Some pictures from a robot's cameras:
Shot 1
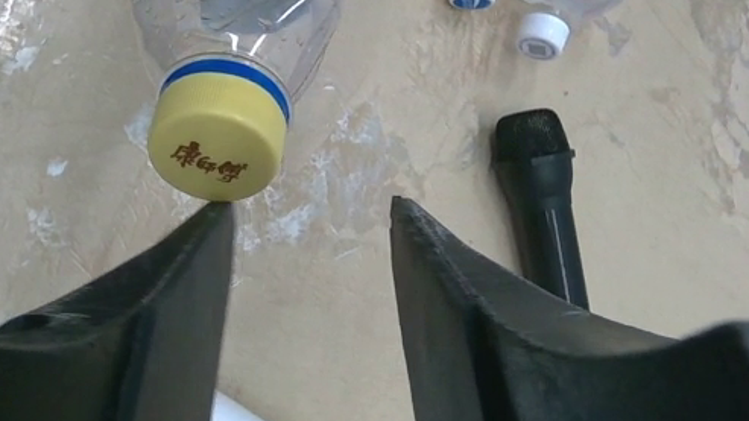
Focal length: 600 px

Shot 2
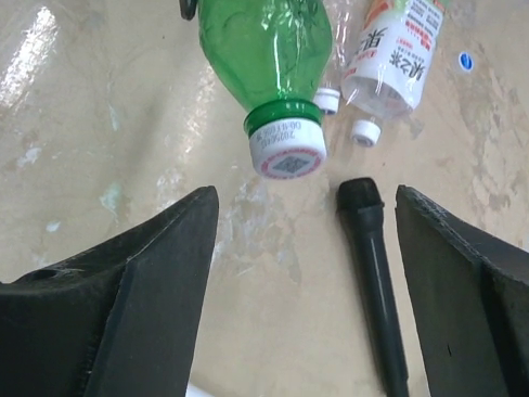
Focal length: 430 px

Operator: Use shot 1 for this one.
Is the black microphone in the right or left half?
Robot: Right
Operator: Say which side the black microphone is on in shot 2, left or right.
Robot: Right
